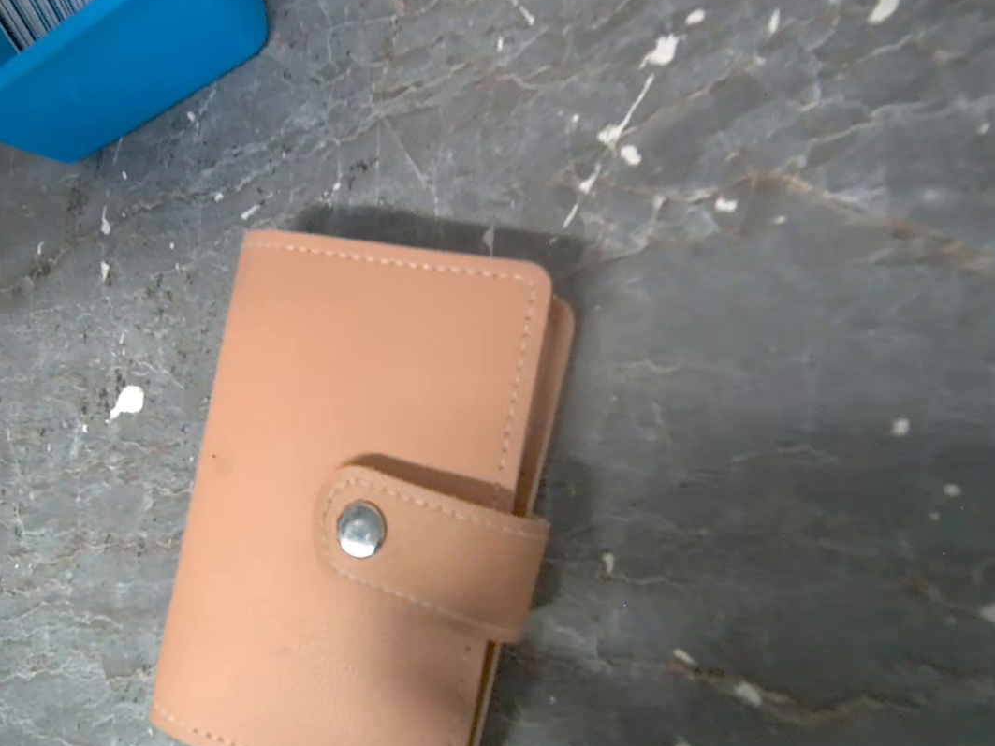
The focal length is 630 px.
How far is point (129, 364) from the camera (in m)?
0.180
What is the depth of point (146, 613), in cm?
17.2
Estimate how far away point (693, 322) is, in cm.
12.2
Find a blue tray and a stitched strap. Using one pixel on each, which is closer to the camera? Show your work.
Blue tray: at (177, 23), depth ≈ 14.6 cm
Stitched strap: at (458, 562), depth ≈ 11.6 cm
Compare the depths: 11.6 < 14.6
Answer: stitched strap
